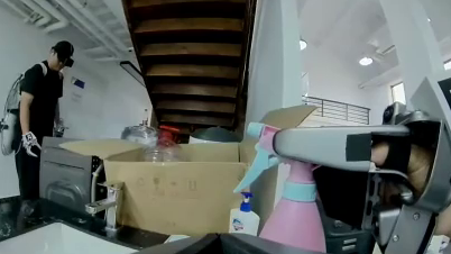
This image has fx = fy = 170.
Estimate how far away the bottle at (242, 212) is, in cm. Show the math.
Real size ≈ 7.6 cm
Edges: (230, 211), (257, 214)
Size in the image = √((257 - 230)² + (214 - 211)²) = 27 px
Distance from the camera = focal length · real size / size in the image = 170 · 7.6 / 27 = 47.9 cm
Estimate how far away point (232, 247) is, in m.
0.091
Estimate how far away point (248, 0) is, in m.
1.212
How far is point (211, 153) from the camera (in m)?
1.043
